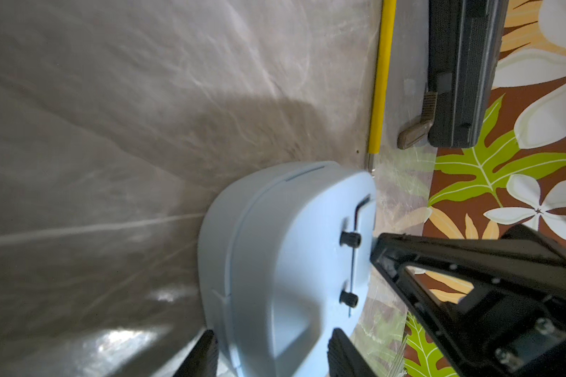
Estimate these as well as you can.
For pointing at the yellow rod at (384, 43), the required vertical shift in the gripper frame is up.
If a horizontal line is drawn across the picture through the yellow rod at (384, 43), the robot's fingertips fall below it.
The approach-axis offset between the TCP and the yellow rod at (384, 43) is 155 millimeters.
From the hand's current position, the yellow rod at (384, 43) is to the right.
